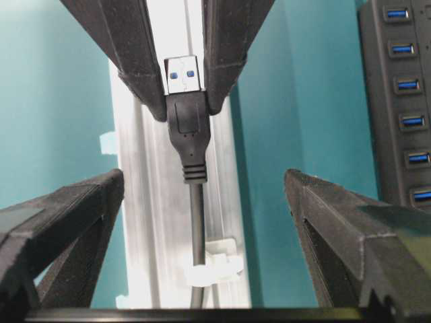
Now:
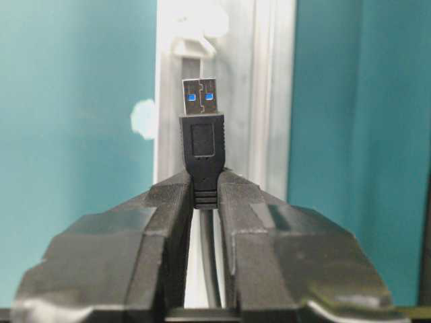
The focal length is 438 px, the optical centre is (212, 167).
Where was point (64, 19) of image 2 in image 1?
out of view
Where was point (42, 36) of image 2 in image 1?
out of view
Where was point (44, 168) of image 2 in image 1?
[23, 30]
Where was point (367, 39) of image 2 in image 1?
out of view
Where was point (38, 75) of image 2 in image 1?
out of view
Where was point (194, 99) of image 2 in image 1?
moved
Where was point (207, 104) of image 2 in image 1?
moved
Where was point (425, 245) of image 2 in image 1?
[366, 68]
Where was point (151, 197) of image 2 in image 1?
on the gripper
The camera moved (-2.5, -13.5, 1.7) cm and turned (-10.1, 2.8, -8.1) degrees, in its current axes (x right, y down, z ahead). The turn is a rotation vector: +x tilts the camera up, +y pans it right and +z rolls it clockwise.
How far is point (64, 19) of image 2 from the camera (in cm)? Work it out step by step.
Same point in image 1: out of view, so can't triangulate
Estimated depth ~ 20.1 cm
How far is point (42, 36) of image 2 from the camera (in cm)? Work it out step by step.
Same point in image 1: out of view, so can't triangulate
Estimated depth ~ 20.0 cm
